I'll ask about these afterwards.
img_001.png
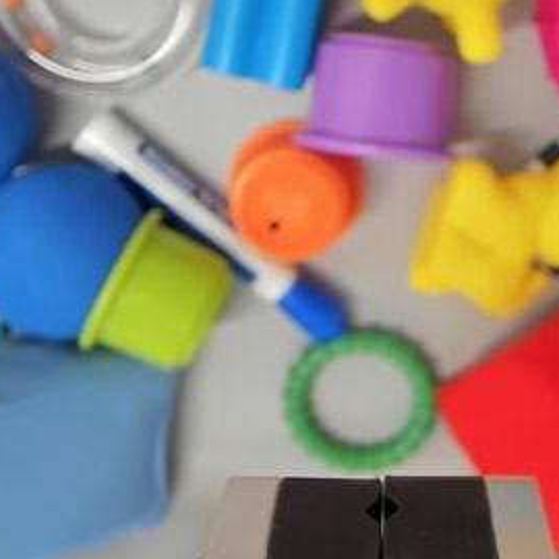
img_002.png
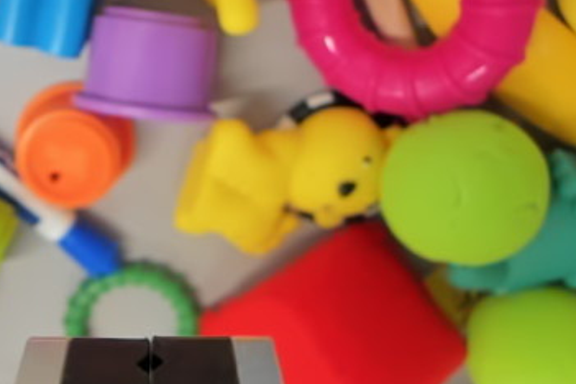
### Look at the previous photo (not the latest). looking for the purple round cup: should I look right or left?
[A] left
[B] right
B

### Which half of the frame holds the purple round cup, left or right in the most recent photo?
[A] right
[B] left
B

